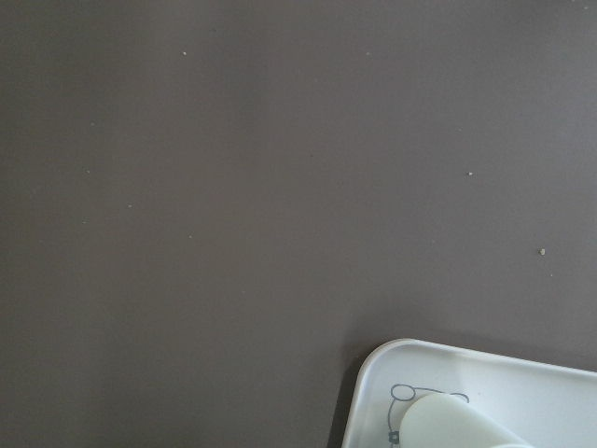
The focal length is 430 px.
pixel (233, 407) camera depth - 29 centimetres
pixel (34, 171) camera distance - 26 centimetres
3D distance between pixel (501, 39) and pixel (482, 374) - 24 centimetres
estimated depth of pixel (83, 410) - 28 centimetres
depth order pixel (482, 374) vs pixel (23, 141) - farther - Pixel (482, 374)
